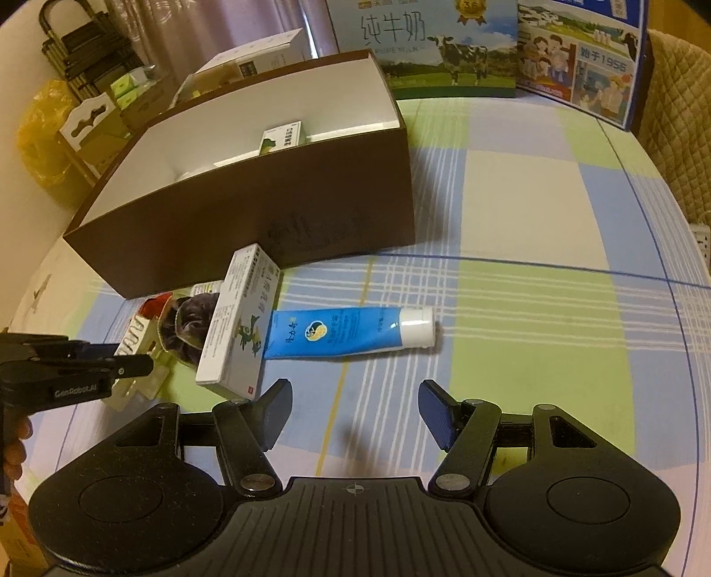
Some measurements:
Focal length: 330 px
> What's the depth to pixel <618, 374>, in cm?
19.0 cm.
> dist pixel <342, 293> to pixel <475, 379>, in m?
0.130 m.
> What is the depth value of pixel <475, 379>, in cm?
21.8 cm.
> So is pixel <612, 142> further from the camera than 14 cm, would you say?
Yes.
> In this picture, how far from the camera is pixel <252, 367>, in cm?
24.0 cm.
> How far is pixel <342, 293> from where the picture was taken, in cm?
28.1 cm.
